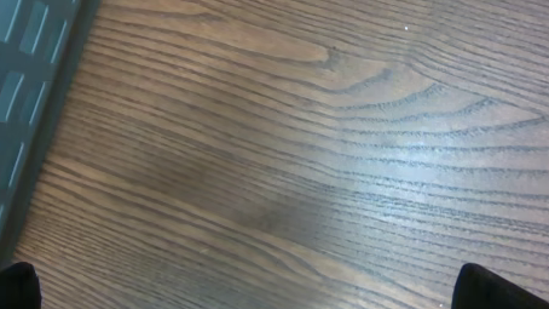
Relative to the camera, is the spot at (38, 298) nearer than the spot at (481, 183)? (yes/no)
Answer:
Yes
What's the depth to the spot at (87, 177), in inches?
Answer:
Roughly 10.0 inches
how far away is the spot at (253, 81) from the camera in this shot
Answer in inches.
Answer:
Roughly 10.0 inches
Tell me how far into the scene the spot at (149, 177) sits, measured from the camera. Answer in inches.
Answer:
Roughly 9.9 inches
depth from camera for the spot at (339, 56)
Answer in inches.
Answer:
Roughly 10.0 inches
Estimate how far from the lens the spot at (533, 206) is. Answer in inches.
Answer:
Roughly 9.7 inches
How far is it from the spot at (149, 177) over to the spot at (481, 183), in inches?
Answer:
Roughly 8.2 inches
